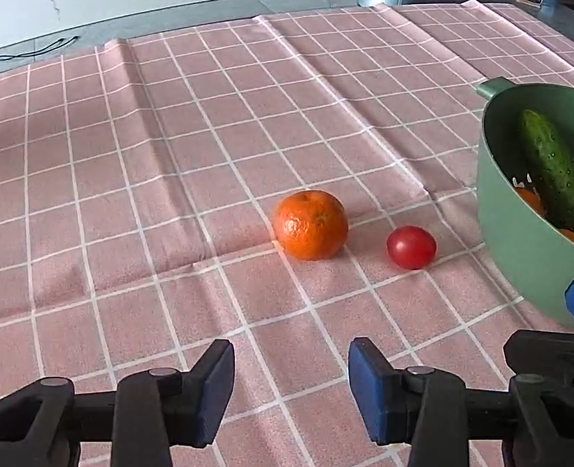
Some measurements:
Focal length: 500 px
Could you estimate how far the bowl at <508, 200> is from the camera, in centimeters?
23.8
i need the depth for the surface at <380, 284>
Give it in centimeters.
28.7
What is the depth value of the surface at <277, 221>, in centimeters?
28.8
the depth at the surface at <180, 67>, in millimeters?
458
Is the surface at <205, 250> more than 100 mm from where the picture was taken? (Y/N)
Y.
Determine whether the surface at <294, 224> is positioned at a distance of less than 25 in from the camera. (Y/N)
Y.
